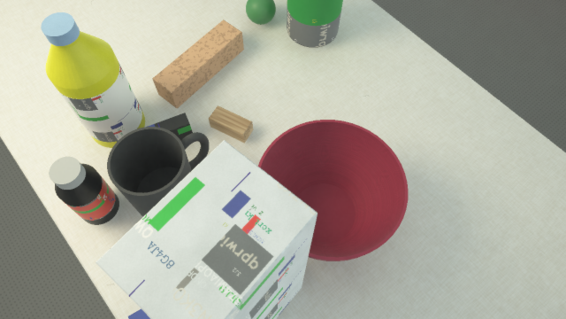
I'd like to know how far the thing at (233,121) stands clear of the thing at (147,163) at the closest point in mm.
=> 42 millimeters
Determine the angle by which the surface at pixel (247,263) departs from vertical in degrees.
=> 90°
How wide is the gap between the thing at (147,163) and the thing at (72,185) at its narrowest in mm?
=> 15 millimeters
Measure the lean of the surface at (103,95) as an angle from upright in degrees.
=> 0°
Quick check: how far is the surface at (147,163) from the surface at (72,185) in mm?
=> 100 millimeters
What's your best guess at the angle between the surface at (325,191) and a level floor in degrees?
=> 0°
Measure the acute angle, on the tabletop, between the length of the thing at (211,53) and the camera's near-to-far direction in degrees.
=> 39°
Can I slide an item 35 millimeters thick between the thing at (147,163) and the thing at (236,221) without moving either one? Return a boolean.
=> true
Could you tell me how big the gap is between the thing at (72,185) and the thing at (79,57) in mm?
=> 55 millimeters
